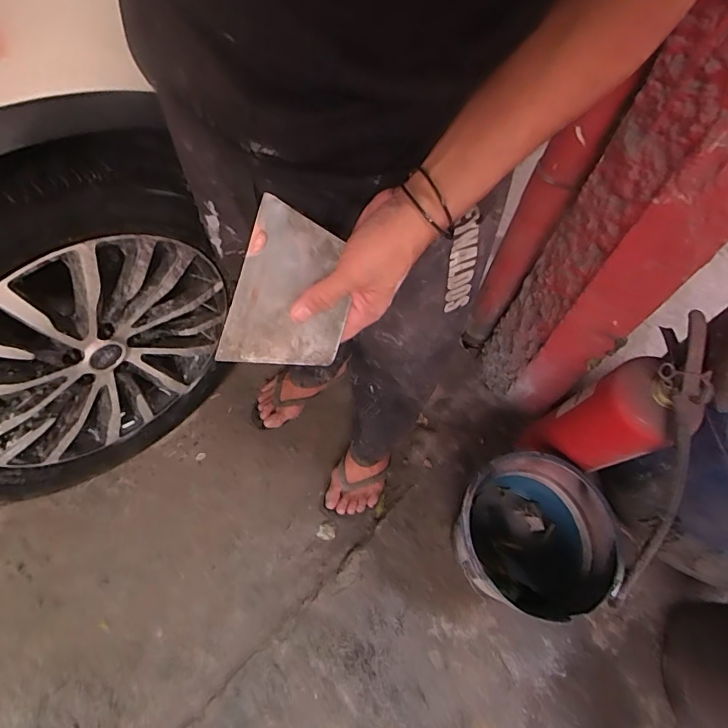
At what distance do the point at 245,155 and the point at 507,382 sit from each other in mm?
757

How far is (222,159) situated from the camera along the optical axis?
444 mm

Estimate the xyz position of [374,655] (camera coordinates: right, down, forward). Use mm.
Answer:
(17, 497, 790)

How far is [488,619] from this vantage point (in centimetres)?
79.7

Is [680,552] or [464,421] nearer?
[680,552]

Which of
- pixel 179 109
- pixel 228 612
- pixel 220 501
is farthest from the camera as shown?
pixel 220 501

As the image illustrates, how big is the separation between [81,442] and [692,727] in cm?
110.3

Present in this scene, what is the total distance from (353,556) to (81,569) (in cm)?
52.8

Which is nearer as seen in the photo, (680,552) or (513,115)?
(513,115)

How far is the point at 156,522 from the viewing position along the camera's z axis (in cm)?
94.5

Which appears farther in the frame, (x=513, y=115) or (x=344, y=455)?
(x=344, y=455)

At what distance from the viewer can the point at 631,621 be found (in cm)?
75.7

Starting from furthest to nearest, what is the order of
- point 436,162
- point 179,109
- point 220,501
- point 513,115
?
point 220,501, point 179,109, point 436,162, point 513,115

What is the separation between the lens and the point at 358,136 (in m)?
0.36

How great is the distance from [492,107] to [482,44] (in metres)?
0.04

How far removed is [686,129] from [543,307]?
1.169 ft

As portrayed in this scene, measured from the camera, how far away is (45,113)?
17.81 inches

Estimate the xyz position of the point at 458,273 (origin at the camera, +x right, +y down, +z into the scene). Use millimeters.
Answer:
(108, -105, 532)

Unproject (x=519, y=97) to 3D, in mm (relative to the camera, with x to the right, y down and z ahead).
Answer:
(106, -181, 315)

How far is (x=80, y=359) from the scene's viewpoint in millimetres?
767

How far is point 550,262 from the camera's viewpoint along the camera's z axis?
2.494 feet

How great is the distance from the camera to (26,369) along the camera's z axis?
702 mm

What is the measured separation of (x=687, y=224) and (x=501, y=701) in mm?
736
